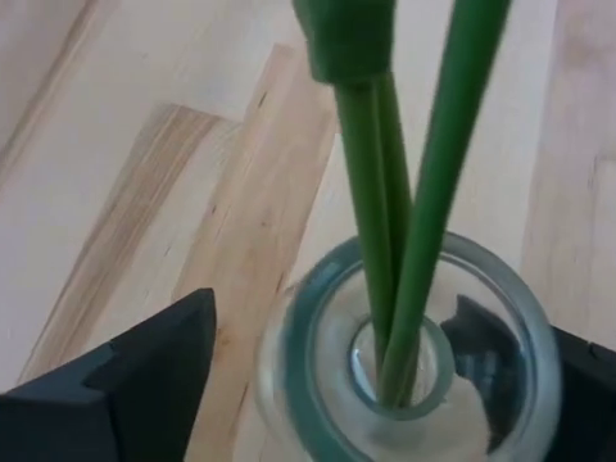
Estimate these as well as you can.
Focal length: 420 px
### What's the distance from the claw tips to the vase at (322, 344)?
3.5 centimetres

